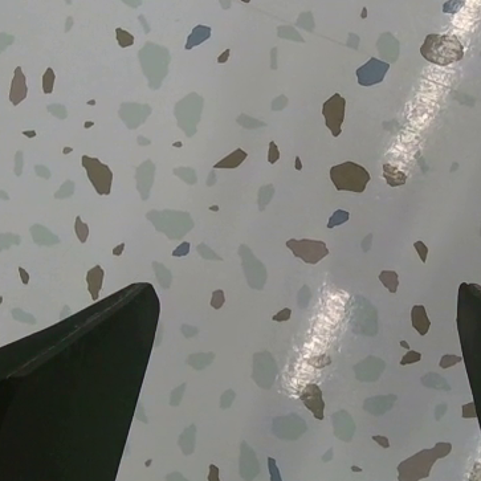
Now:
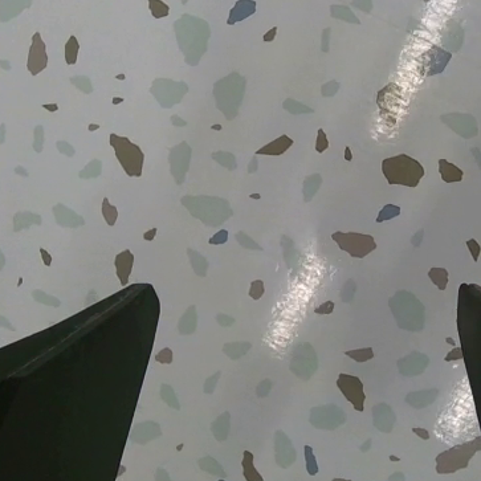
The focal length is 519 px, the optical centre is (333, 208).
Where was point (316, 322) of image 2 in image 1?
[274, 330]
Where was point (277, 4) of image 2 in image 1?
[229, 28]
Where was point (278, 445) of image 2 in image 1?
[243, 458]
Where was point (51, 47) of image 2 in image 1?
[30, 78]
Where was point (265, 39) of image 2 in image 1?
[219, 60]
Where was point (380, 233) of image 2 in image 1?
[332, 239]
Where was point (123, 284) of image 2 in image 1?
[97, 295]
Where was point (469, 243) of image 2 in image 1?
[417, 244]
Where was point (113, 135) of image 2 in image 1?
[85, 157]
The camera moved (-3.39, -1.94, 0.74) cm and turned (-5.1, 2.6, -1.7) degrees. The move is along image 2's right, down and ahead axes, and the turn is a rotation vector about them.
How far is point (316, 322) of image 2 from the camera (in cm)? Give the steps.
In image 1: (274, 330)
Lens distortion: small
With the camera's turn undone = (274, 330) rotated by (5.1, -2.6, 1.7) degrees = (248, 281)
Parallax in x = 248 - 316 = -68 px
Pixels from centre = 248 - 333 = -85 px
Depth = (focal length * move right - pixels from centre * move ahead) / parallax = (519 * (-3.39) - (-85) * 0.74) / (-68) = (-1759.41 - (-62.9)) / (-68) = -1696.51 / (-68) = 24.9 cm
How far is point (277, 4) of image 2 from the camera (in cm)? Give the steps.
In image 1: (229, 28)
Lens distortion: small
With the camera's turn undone = (229, 28) rotated by (5.1, -2.6, 1.7) degrees = (206, -31)
Parallax in x = 206 - 277 = -71 px
Pixels from centre = 206 - 333 = -127 px
Depth = (focal length * move right - pixels from centre * move ahead) / parallax = (519 * (-3.39) - (-127) * 0.74) / (-71) = (-1759.41 - (-93.98)) / (-71) = -1665.43 / (-71) = 23.5 cm
